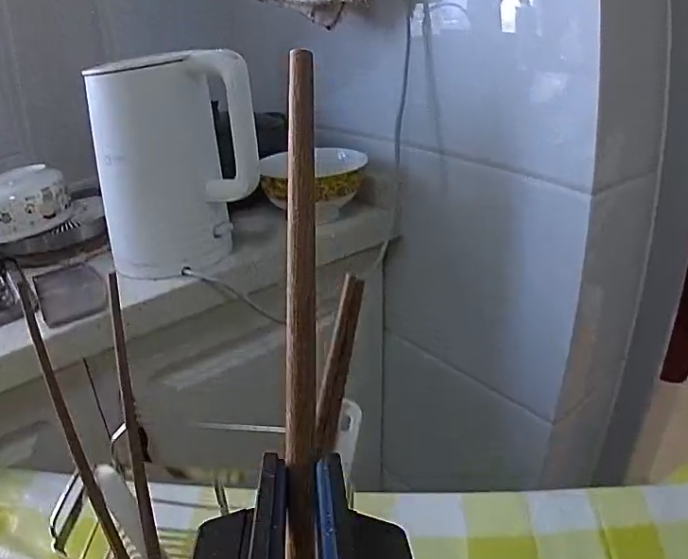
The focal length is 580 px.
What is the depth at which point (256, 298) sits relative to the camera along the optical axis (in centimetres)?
72.1

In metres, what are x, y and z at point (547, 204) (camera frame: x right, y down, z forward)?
(0.228, -0.086, 0.624)

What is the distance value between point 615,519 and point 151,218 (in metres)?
0.56

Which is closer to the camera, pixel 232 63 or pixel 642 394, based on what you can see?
pixel 232 63

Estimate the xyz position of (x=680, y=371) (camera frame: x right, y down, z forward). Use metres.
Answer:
(0.598, 0.148, 0.898)

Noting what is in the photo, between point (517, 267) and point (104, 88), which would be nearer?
point (104, 88)

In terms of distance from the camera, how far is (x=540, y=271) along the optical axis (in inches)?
26.06

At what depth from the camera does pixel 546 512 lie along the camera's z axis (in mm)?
445

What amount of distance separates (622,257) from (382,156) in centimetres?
35.3

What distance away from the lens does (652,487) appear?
0.46 m

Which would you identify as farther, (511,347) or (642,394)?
(642,394)

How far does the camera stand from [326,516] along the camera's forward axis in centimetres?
9.8

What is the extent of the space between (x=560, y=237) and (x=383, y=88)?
1.028ft

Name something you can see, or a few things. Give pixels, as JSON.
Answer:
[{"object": "wire utensil rack", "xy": [105, 558]}]

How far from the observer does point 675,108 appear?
2.085ft

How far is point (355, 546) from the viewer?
9.1 centimetres

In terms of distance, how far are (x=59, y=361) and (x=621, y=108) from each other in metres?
0.66

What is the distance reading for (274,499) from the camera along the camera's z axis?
3.88 inches
